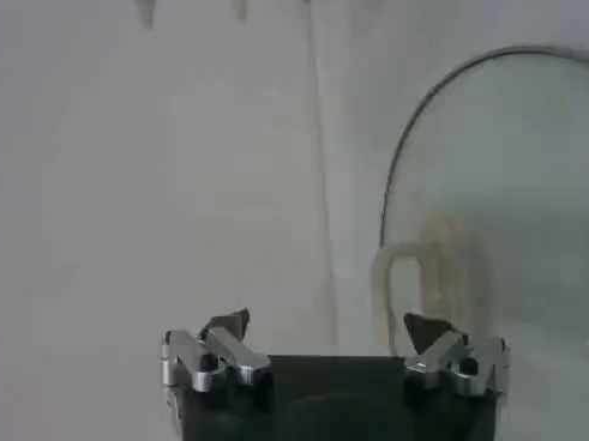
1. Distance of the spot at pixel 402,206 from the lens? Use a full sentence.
From where the picture was taken, the spot at pixel 402,206 is about 37.4 cm away.
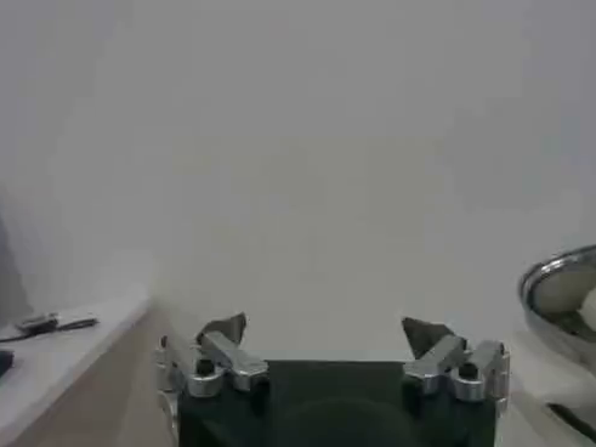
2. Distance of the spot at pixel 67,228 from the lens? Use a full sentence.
From where the picture was taken, the spot at pixel 67,228 is about 67.1 cm away.
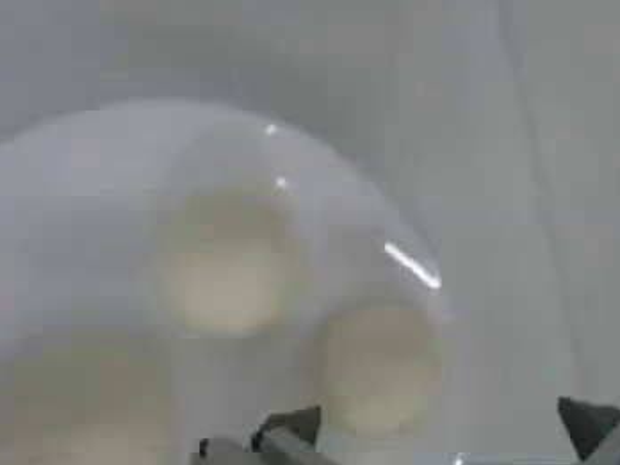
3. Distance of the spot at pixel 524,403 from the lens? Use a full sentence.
From where the picture was taken, the spot at pixel 524,403 is about 41.5 cm away.
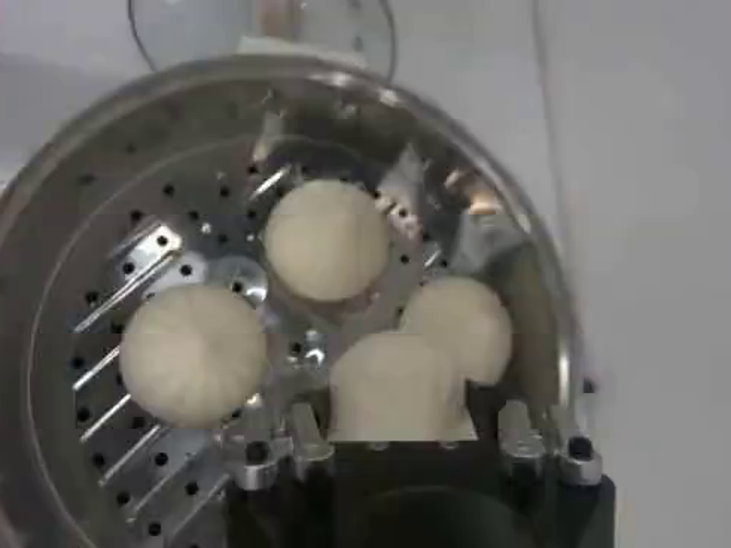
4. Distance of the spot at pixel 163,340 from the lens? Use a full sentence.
From where the picture was taken, the spot at pixel 163,340 is about 24.9 cm away.
